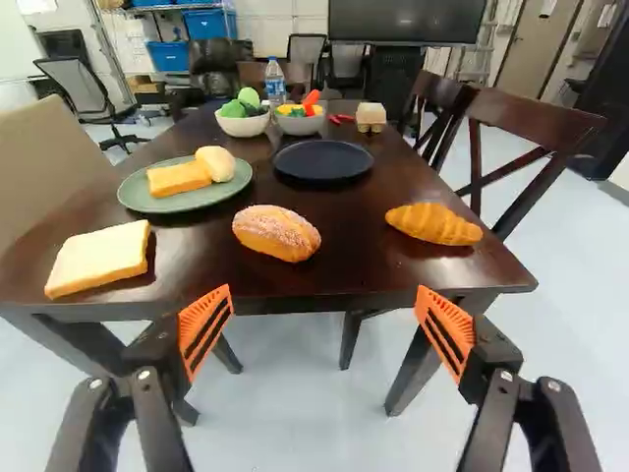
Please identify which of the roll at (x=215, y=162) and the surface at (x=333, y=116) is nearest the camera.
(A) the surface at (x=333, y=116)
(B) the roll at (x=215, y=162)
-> B
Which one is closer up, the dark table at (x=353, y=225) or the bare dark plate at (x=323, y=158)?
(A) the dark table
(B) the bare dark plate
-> A
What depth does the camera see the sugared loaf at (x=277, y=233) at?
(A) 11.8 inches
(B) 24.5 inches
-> A
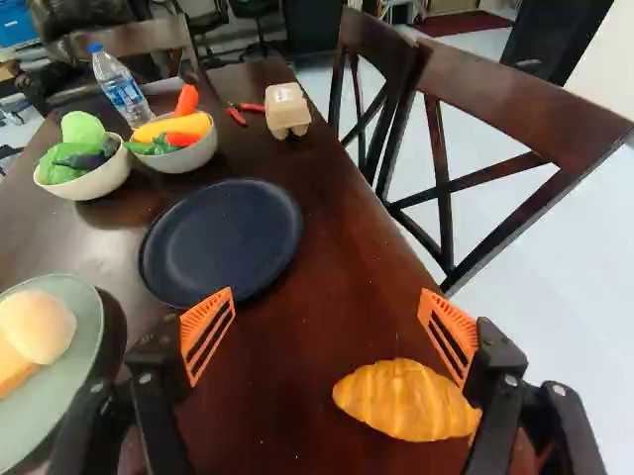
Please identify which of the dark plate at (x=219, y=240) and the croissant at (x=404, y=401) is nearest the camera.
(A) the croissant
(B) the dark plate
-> A
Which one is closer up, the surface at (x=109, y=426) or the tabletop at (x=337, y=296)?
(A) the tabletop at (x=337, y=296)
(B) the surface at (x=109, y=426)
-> B
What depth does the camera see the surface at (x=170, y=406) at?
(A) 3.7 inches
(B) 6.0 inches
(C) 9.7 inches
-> A
